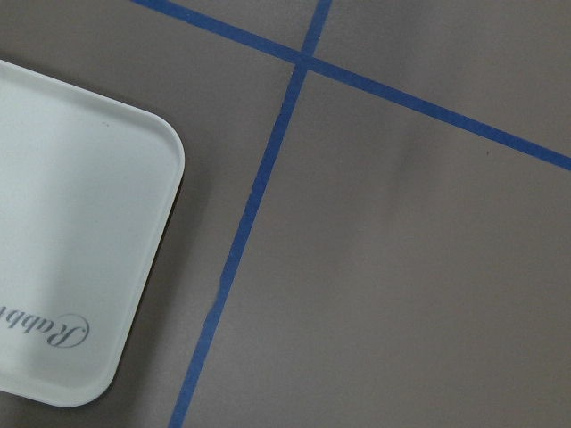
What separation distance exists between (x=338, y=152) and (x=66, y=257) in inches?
8.69

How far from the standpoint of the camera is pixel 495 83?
0.333 meters

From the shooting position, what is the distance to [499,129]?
0.334 m

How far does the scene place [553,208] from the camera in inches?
13.45

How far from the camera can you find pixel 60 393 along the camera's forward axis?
1.010 feet

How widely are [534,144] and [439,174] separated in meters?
0.084

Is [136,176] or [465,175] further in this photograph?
[465,175]

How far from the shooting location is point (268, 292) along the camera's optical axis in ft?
1.060

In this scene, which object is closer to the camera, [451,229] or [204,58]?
[204,58]

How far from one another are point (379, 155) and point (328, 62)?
83 mm

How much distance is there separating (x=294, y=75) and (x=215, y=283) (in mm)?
172

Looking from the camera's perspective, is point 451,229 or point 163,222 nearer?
point 163,222

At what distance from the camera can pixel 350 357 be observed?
0.331m

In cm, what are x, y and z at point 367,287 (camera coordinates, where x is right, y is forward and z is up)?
(6.5, 33.0, -6.0)

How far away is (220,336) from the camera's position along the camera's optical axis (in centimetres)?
32.1

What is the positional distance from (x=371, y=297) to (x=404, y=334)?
42 mm

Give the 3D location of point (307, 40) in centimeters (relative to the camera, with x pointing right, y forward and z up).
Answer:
(1.7, 31.8, 13.3)

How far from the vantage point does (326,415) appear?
1.085 ft

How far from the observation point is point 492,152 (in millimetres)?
335

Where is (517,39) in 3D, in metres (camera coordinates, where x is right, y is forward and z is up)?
(0.188, 0.333, 0.141)

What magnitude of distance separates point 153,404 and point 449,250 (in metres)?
0.264
